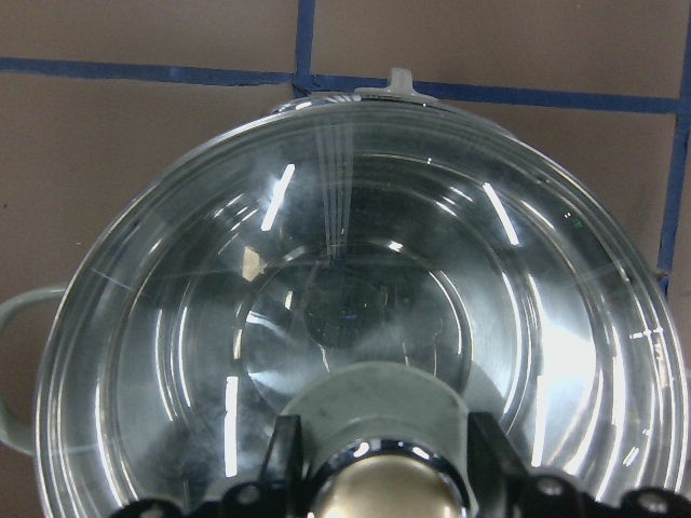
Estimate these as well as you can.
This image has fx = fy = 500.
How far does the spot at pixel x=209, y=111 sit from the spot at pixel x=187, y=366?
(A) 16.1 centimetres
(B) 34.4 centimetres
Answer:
A
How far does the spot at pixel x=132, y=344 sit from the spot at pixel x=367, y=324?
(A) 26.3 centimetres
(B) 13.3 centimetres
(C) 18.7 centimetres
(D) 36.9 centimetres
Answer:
B
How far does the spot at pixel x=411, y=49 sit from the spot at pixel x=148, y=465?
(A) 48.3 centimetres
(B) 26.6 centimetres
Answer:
B
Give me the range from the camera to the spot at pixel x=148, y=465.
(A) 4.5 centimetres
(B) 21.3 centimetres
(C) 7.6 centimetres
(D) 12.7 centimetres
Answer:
B
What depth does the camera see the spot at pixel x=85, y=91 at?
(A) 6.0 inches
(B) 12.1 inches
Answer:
B
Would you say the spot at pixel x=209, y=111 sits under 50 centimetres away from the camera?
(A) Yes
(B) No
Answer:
A
